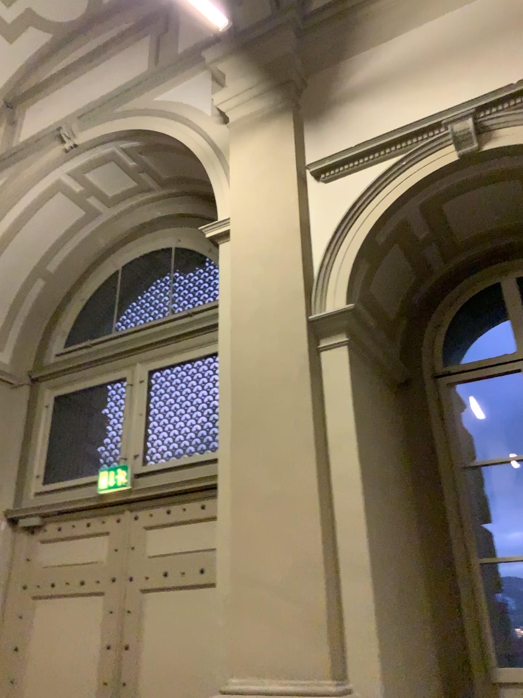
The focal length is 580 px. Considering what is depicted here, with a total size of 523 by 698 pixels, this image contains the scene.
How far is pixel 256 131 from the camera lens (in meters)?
4.34

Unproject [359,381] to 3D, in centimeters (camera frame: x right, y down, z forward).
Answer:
(58, 23, 338)

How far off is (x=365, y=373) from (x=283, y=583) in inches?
50.5

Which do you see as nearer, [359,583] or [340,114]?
[359,583]

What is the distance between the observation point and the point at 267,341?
354 centimetres

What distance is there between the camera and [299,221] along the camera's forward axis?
12.7ft

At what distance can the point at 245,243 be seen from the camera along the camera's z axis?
396cm

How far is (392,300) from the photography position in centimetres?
414

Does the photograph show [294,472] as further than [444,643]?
No

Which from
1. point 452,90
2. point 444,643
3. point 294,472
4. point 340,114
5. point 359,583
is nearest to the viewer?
point 359,583

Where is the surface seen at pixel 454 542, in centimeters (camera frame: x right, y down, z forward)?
(126, 130, 377)

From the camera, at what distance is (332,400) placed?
3.23m

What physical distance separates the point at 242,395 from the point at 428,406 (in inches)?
56.5

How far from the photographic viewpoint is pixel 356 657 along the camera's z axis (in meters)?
2.67

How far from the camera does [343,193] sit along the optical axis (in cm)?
389

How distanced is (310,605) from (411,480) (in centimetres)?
127

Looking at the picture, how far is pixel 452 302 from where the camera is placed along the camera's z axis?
438 centimetres

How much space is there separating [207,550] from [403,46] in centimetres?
409

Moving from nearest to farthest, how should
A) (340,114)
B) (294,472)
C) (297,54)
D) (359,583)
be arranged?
(359,583) < (294,472) < (340,114) < (297,54)

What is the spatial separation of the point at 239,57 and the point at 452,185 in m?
2.14

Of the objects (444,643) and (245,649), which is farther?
(444,643)

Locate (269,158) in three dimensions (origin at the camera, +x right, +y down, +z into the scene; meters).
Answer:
(0.07, -1.31, 4.15)

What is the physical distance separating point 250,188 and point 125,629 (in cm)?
378
